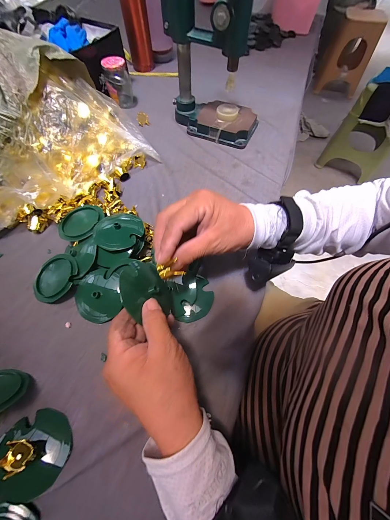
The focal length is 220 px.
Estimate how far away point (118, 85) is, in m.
0.53
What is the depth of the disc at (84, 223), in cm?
35.9
